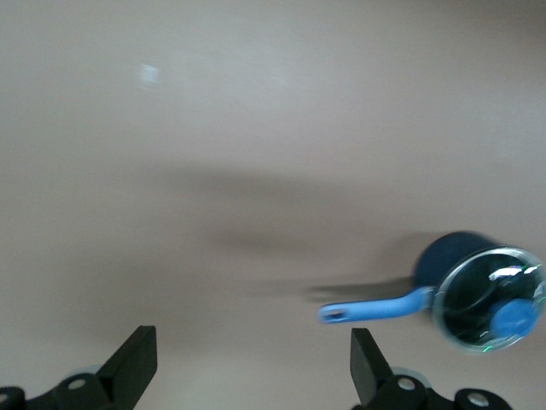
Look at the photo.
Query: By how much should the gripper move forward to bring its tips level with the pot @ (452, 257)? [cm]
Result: 32.1 cm
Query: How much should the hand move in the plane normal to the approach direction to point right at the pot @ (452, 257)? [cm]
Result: right 27.2 cm, down 3.8 cm
